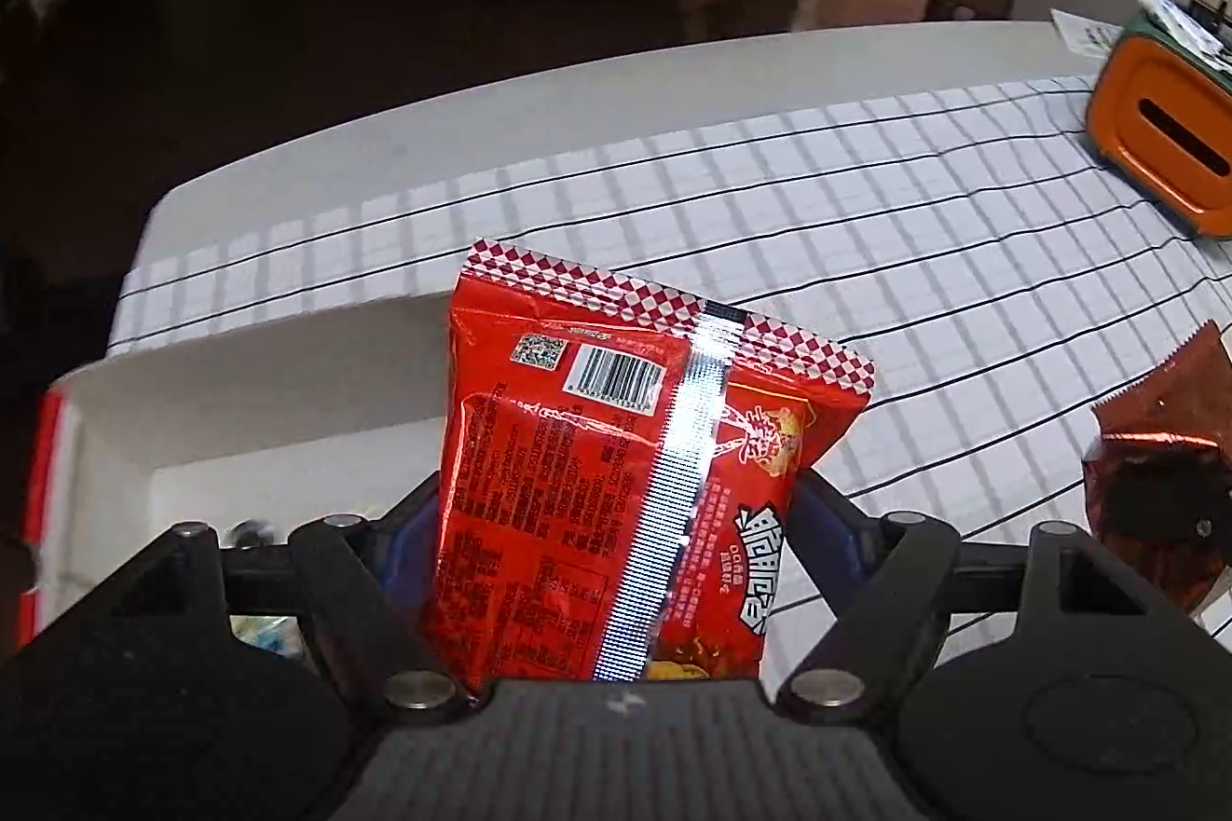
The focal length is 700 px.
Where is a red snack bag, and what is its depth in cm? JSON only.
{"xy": [633, 430], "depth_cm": 13.5}
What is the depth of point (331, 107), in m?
1.694
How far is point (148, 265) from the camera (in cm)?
47.2
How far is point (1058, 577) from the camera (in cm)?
7.4
